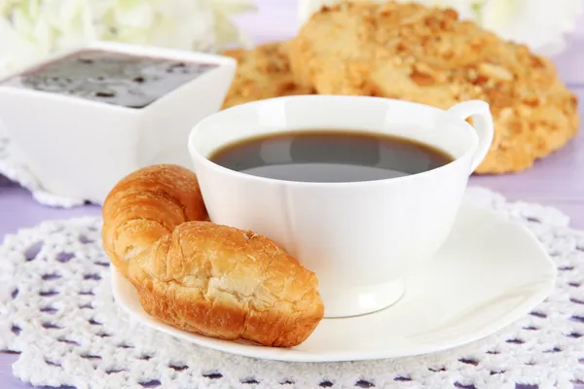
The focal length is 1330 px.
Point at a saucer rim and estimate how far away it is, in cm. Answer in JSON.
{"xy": [351, 355], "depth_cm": 41.9}
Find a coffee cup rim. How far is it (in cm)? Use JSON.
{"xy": [328, 184], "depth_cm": 43.3}
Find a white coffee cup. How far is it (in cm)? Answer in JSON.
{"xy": [346, 212], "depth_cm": 43.8}
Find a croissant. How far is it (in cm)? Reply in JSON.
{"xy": [205, 265], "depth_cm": 43.0}
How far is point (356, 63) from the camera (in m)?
0.633
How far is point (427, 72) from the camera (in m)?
0.624
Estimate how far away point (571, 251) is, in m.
0.532
